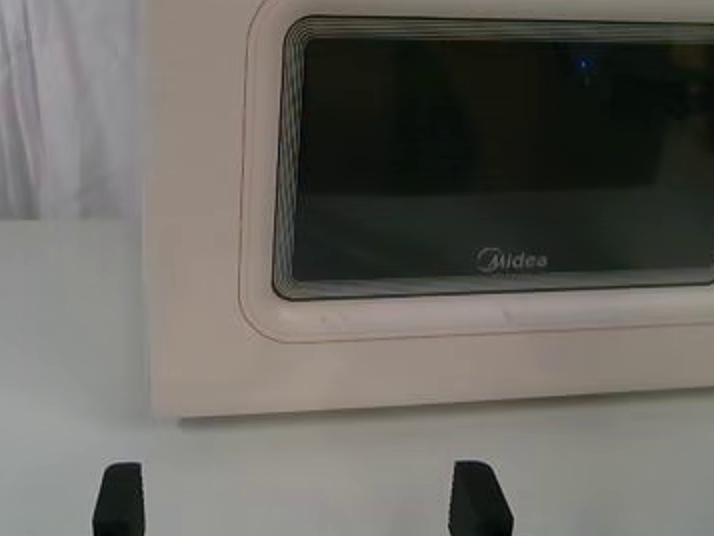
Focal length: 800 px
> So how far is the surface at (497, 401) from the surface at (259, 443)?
Roughly 13.0 cm in a straight line.
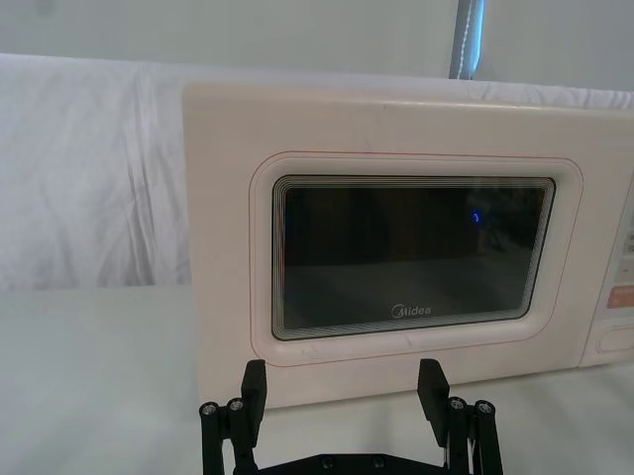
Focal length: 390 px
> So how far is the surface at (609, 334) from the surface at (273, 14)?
Roughly 78.8 cm in a straight line.
